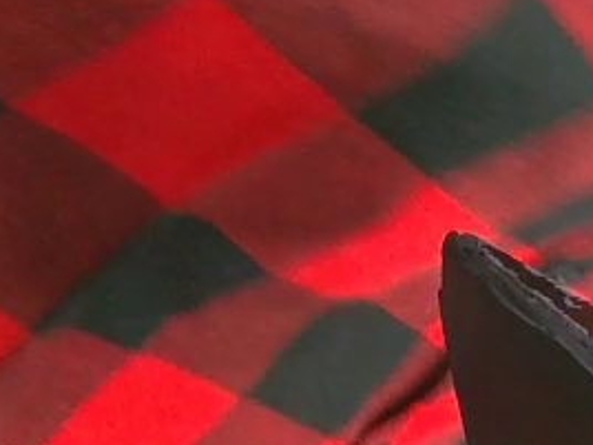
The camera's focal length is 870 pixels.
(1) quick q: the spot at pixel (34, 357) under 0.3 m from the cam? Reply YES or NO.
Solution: YES.
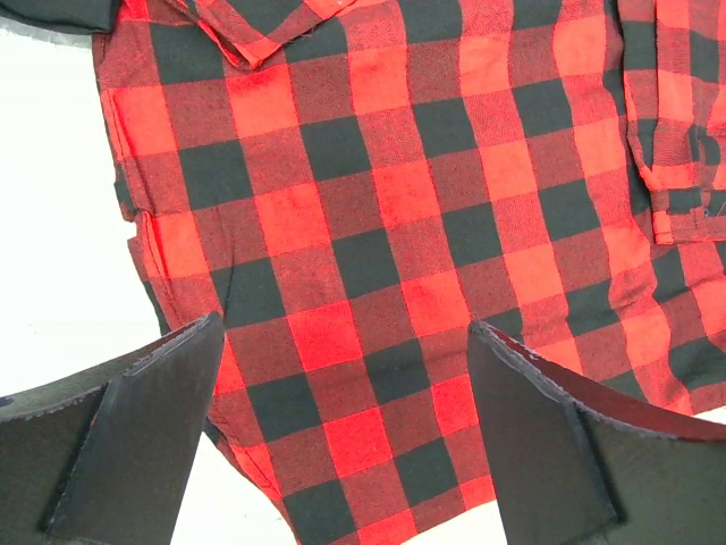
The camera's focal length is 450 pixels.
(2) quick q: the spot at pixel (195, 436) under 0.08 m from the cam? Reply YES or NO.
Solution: NO.
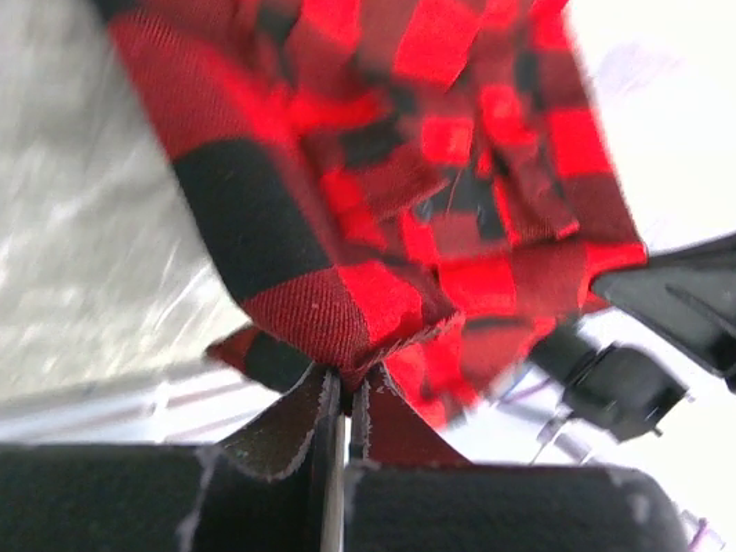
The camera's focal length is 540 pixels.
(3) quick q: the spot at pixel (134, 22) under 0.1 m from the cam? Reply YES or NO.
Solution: NO.
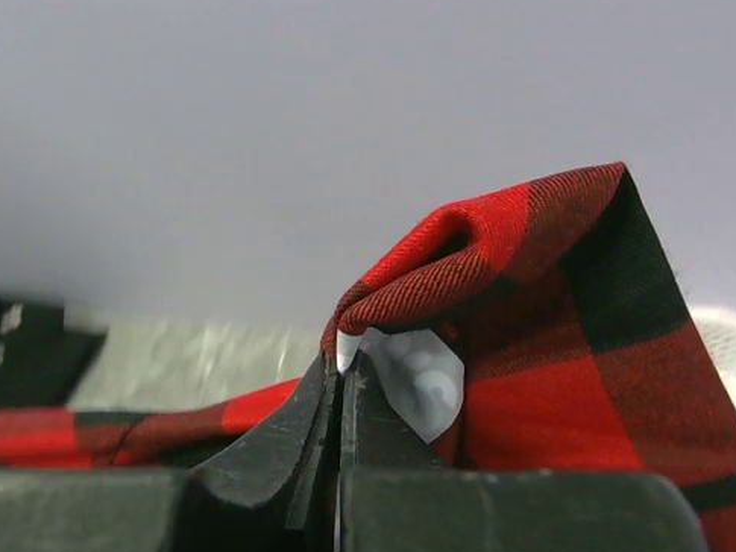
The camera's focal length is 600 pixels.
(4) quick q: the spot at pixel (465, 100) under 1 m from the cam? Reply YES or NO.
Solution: YES.
